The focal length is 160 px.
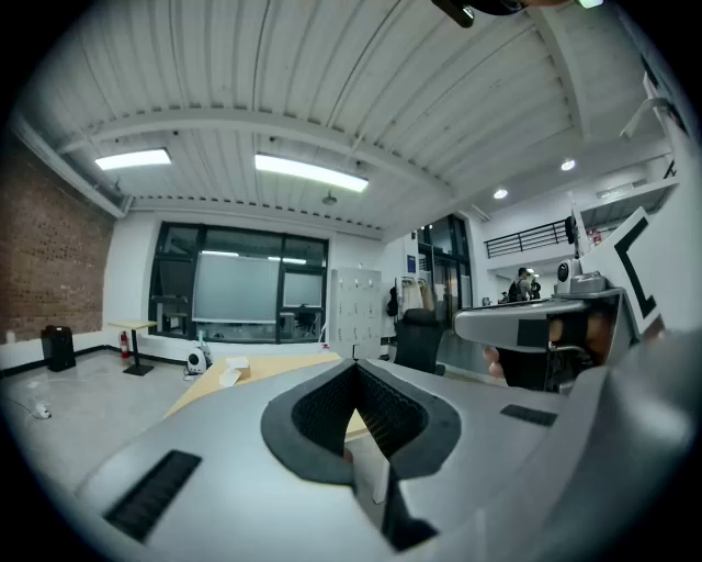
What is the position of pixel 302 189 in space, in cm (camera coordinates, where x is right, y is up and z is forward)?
(-76.5, 136.3, 227.1)

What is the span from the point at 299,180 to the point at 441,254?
4763 millimetres

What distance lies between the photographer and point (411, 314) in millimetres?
1690

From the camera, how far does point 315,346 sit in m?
3.03

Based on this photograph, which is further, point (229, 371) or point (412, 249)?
point (412, 249)

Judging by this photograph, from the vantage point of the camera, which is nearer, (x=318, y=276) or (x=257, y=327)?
(x=257, y=327)

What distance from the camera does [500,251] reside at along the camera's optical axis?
5.37m

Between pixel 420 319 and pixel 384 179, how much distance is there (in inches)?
72.88

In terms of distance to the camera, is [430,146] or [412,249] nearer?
[430,146]

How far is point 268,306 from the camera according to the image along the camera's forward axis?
2.89 m

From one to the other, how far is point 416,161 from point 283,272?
2.84 m

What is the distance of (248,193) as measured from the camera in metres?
2.24

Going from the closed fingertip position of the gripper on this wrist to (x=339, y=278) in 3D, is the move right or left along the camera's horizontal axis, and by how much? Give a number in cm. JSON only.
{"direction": "left", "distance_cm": 23.0}

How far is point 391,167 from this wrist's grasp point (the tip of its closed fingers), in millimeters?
1961

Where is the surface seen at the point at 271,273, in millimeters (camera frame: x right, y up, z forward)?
(-1557, 103, 2985)

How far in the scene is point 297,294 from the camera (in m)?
3.17

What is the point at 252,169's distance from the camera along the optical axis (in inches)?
68.55

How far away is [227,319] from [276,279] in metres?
1.20

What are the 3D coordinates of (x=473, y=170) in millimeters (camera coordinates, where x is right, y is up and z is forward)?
(1539, 1389, 1612)

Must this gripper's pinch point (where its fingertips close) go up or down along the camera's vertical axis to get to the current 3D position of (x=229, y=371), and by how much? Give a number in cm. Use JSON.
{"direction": "down", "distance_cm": 46.2}

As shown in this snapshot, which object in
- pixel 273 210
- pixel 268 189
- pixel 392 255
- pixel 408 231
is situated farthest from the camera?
pixel 392 255

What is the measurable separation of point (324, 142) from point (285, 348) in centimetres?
312.8

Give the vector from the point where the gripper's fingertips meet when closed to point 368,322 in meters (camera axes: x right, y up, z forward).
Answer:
(0.263, -0.712, 2.770)

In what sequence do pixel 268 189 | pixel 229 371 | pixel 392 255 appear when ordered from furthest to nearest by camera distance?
pixel 392 255 > pixel 268 189 > pixel 229 371

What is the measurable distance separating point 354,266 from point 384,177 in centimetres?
184.5

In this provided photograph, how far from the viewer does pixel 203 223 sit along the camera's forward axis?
246.5 cm

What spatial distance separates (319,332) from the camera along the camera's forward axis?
10.784 ft
